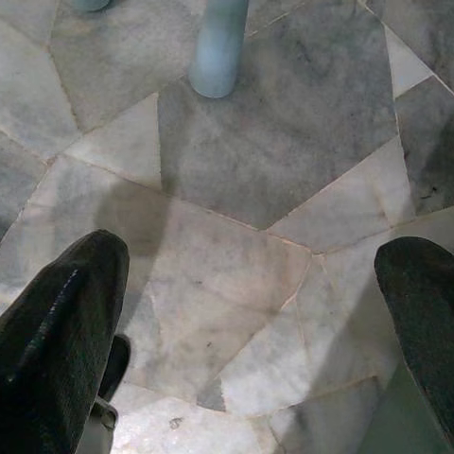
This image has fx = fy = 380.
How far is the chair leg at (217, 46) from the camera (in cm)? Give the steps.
Actual span ≈ 6.9 cm
Edge pixels: (196, 43), (241, 51)
Apparent span = √((241 - 196)² + (51 - 43)²) = 46 px
Distance from the camera = focal length · actual span / apparent span = 380 · 6.9 / 46 = 57.0 cm
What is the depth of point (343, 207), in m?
0.698
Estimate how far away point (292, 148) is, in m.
0.688
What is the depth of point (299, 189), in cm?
68.5
